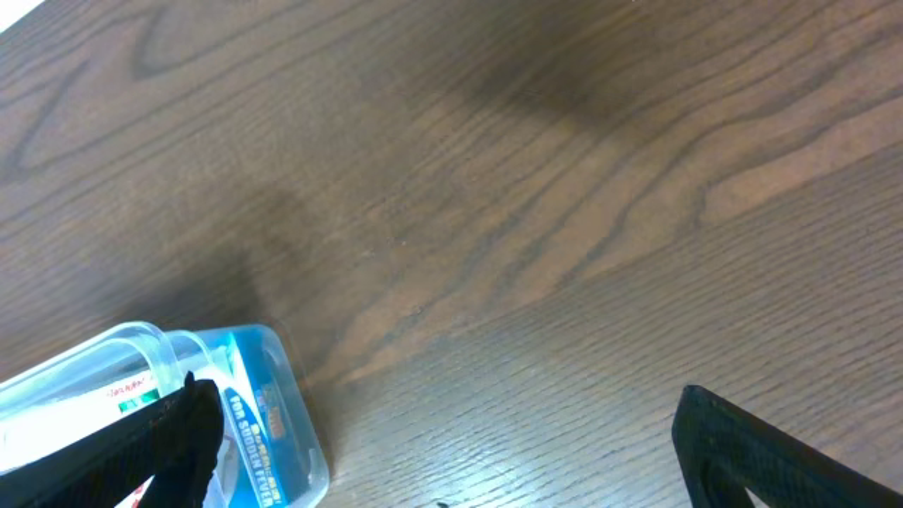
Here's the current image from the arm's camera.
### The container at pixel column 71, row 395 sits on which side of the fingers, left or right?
left

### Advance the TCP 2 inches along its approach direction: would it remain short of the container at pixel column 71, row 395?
yep

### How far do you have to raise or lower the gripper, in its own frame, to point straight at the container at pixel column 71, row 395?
3.3 inches down

